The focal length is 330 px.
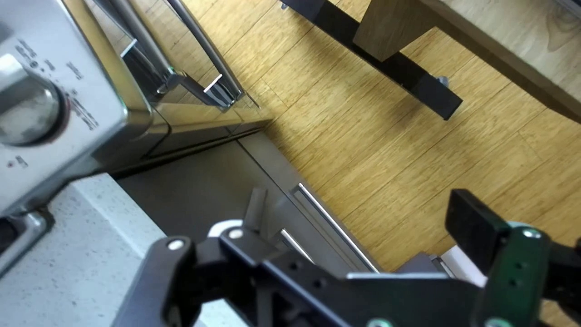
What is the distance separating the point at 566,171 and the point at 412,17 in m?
0.956

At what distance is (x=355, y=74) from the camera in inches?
43.14

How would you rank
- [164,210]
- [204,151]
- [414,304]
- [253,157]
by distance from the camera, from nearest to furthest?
[414,304] < [164,210] < [204,151] < [253,157]

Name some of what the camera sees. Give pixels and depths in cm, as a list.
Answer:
- longer handle (336,226): 78.8 cm

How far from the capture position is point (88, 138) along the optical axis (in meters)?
0.223

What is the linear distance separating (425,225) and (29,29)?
1182mm

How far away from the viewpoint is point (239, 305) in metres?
0.111

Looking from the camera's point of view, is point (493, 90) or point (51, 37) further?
point (493, 90)

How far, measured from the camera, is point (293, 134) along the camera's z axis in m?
1.147

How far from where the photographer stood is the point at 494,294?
78 mm

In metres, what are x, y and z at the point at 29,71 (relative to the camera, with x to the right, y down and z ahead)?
(-0.155, -0.055, 0.197)

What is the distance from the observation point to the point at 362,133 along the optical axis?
112.7 cm

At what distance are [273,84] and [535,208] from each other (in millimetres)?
981

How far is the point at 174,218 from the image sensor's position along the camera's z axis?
35.0 centimetres

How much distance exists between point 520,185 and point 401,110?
0.476 metres

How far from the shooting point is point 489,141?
1.100 meters

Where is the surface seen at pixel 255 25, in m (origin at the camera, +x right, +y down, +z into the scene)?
(-0.123, -0.457, 1.095)

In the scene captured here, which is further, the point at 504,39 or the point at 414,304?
the point at 504,39
